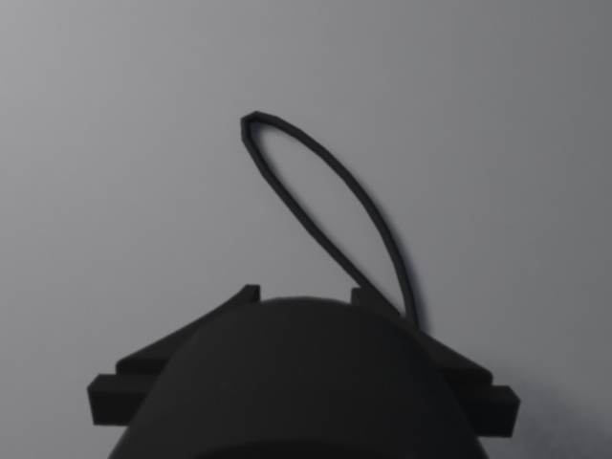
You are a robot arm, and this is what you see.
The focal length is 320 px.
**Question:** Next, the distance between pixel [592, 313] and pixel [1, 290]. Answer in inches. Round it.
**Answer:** 14 in.

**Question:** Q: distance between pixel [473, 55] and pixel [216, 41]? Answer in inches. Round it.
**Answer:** 6 in.

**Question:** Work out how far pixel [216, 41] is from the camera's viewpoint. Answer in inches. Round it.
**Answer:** 8 in.

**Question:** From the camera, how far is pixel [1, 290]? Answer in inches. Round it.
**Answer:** 8 in.

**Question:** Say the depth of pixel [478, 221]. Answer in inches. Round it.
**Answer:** 8 in.

